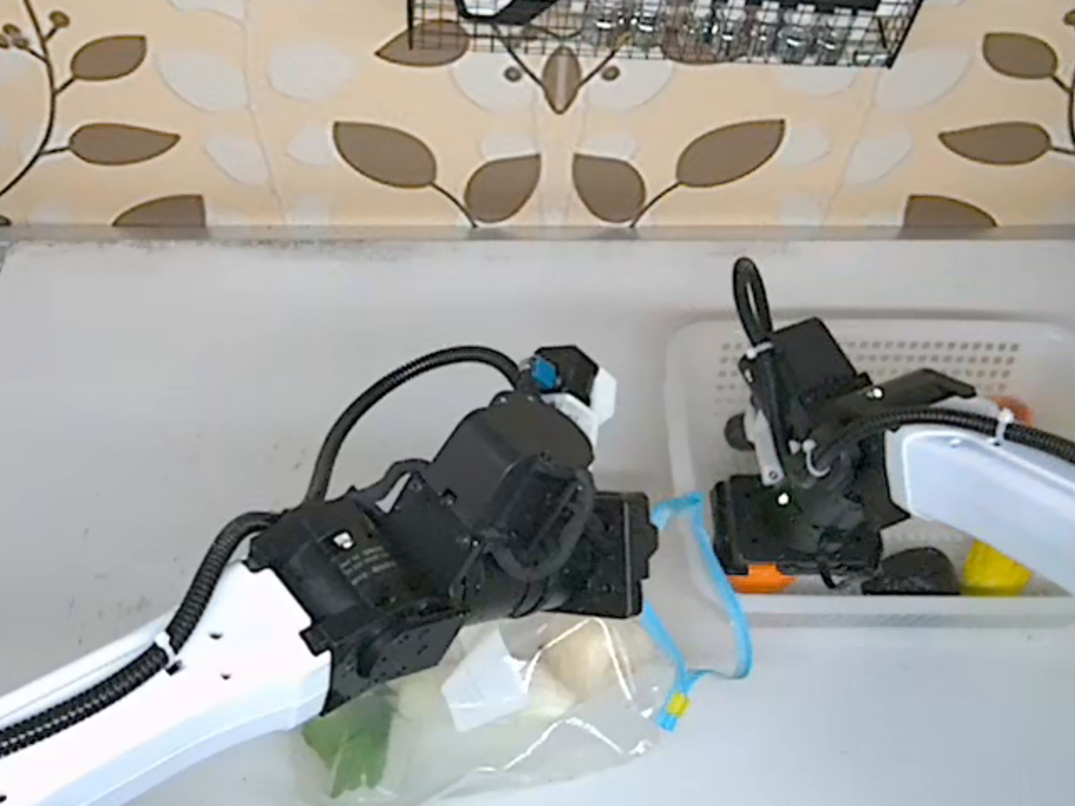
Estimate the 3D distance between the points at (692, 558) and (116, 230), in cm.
71.4
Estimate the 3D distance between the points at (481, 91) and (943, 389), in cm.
57.1
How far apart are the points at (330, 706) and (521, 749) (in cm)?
27.8
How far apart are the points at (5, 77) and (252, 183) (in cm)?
24.2
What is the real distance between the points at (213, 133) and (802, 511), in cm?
67.4
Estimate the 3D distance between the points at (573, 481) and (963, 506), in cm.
21.9
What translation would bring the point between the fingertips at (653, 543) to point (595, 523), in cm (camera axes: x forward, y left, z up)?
-9.2, 4.4, 2.4
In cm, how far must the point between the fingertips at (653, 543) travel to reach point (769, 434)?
11.5
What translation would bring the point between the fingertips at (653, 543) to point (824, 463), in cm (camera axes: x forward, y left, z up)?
-4.8, -9.1, 5.3
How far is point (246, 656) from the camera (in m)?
0.500
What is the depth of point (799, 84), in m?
1.135
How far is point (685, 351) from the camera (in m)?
1.023
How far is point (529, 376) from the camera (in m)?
0.671
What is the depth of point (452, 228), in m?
1.261
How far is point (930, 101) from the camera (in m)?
1.149
